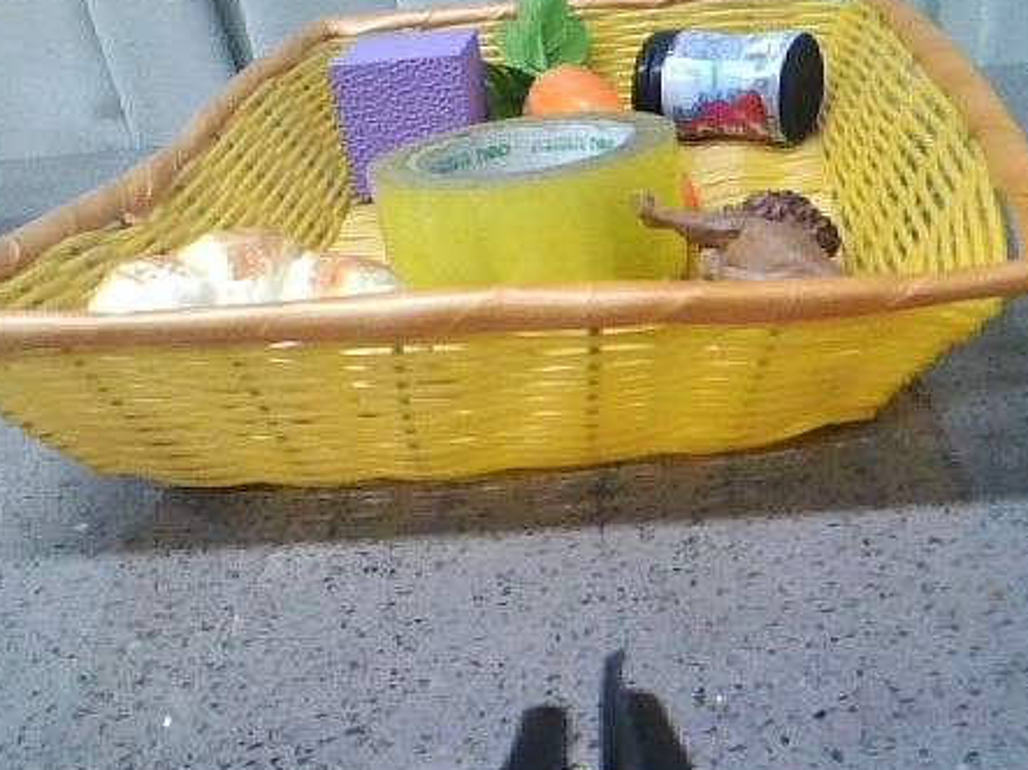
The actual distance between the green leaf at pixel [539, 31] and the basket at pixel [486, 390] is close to 13.4 inches.
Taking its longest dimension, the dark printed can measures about 3.5 inches.
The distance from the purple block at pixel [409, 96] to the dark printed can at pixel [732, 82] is 5.7 inches.
